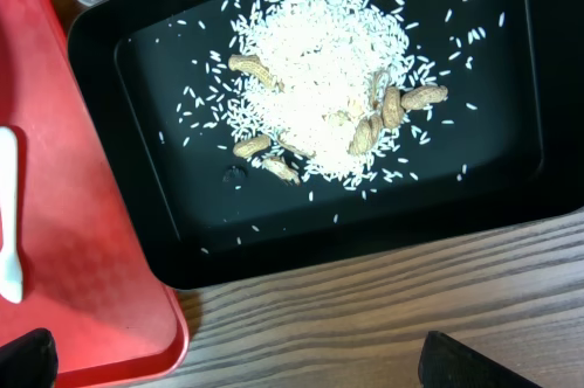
(1) My fingers vs the black tray at (x=530, y=141): how far apart, left to right? Tell me briefly.
Solution: Probably 177 millimeters to the right.
(2) how far is the black tray at (x=530, y=141) off the gripper line vertically in the hand cam
Tell me briefly.
Solution: Moving 13 millimeters up aligns it.
(3) Please tell me the depth of the red tray at (x=98, y=299) as seen from the camera. Tell me briefly.
Solution: Maybe 324 millimeters.
